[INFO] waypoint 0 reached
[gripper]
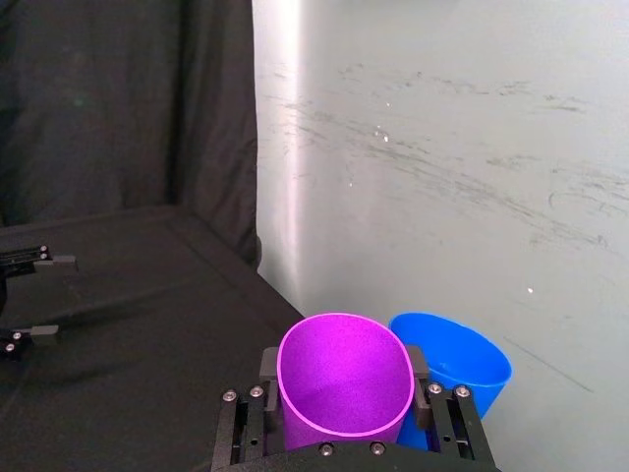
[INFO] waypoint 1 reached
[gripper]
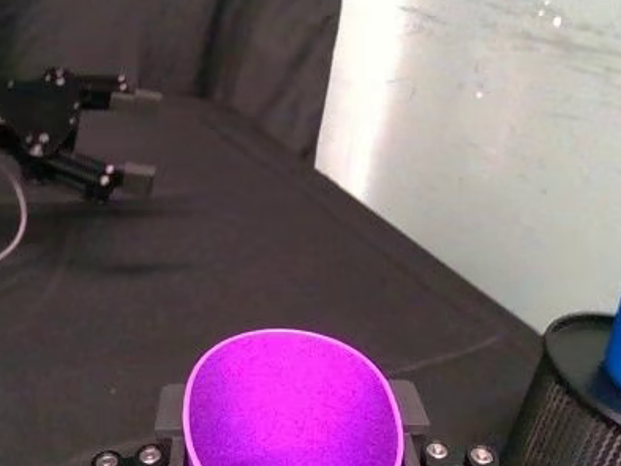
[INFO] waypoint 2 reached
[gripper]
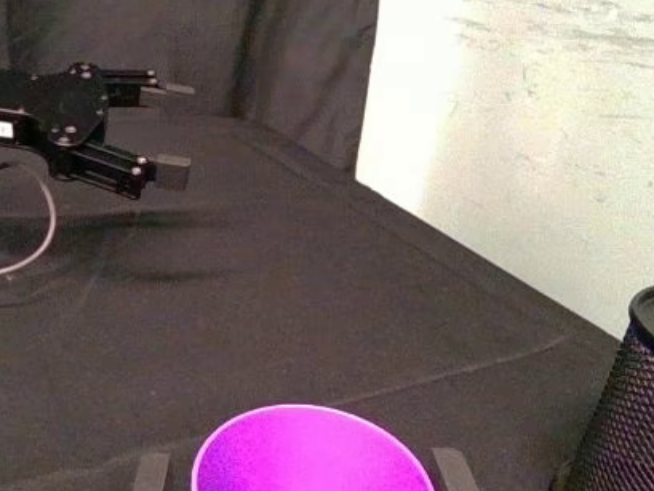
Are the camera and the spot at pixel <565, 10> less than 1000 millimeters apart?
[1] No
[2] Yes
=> [2] Yes
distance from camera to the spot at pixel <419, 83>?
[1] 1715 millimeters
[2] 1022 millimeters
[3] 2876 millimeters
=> [2] 1022 millimeters
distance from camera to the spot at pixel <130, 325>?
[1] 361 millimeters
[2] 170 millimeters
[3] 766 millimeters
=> [1] 361 millimeters
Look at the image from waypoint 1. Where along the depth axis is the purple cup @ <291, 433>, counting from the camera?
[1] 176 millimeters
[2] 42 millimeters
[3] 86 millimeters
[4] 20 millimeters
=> [1] 176 millimeters
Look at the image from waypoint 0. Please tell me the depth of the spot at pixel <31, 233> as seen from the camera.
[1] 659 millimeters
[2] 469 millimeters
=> [1] 659 millimeters
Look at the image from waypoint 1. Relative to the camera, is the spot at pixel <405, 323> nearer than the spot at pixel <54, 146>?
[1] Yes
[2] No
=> [2] No
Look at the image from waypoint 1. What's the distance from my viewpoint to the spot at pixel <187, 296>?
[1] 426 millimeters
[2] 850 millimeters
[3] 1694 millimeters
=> [1] 426 millimeters
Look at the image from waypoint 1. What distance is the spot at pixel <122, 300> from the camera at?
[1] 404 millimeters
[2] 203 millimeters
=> [1] 404 millimeters
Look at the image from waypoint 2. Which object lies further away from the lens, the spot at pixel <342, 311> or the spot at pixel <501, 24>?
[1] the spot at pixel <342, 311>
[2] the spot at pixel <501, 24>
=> [2] the spot at pixel <501, 24>
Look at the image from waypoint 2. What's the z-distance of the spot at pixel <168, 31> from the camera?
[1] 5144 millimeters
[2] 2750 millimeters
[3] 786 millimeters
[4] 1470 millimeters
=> [3] 786 millimeters
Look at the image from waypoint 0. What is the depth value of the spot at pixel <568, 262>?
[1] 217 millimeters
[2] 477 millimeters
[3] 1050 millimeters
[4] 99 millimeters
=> [2] 477 millimeters
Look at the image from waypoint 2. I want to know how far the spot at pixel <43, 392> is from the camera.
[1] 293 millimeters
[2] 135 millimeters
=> [1] 293 millimeters
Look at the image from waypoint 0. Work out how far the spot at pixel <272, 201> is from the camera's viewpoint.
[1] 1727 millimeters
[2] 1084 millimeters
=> [2] 1084 millimeters
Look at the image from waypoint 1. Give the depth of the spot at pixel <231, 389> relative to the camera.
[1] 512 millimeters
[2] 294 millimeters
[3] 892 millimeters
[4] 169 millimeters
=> [4] 169 millimeters
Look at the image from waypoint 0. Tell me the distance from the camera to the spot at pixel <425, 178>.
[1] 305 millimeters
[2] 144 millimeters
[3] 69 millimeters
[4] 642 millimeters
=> [4] 642 millimeters
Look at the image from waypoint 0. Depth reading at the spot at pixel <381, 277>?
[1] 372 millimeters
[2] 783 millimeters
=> [2] 783 millimeters
